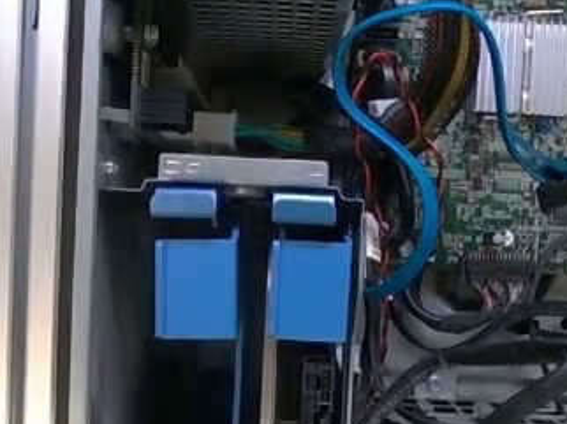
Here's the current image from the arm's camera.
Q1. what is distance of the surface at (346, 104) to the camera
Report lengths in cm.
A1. 22.1 centimetres

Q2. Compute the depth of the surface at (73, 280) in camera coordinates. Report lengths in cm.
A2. 16.6 centimetres

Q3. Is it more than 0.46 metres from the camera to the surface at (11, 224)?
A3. Nope

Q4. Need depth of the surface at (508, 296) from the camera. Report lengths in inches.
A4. 12.5 inches

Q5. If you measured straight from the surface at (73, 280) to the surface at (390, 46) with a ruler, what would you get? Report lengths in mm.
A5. 199 millimetres

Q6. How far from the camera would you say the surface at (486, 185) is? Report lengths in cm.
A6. 32.3 centimetres

